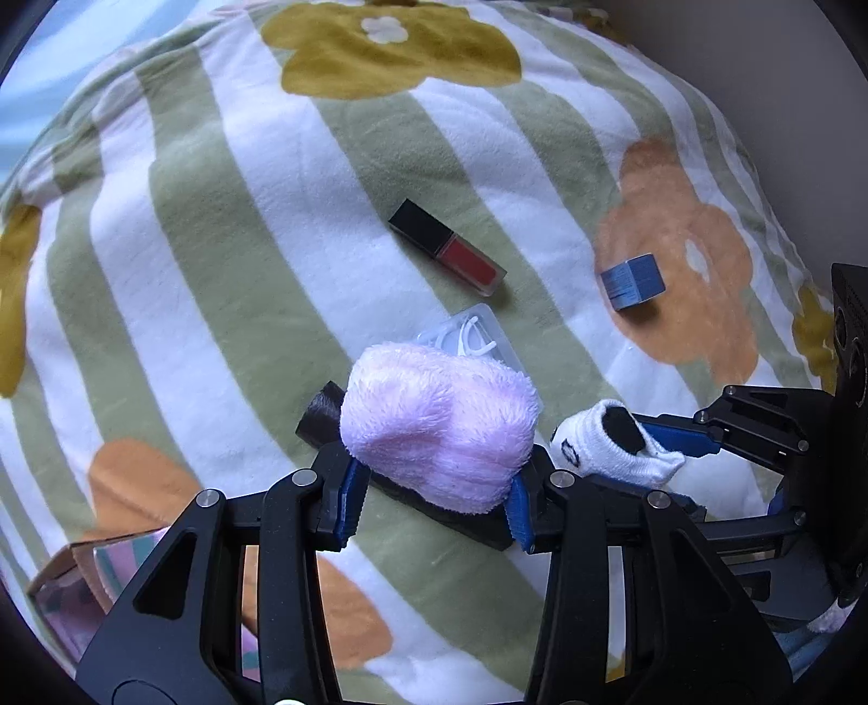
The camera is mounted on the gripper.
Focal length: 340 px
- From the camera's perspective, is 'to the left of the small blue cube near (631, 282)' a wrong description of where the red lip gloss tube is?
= no
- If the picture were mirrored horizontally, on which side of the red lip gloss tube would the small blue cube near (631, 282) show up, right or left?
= left
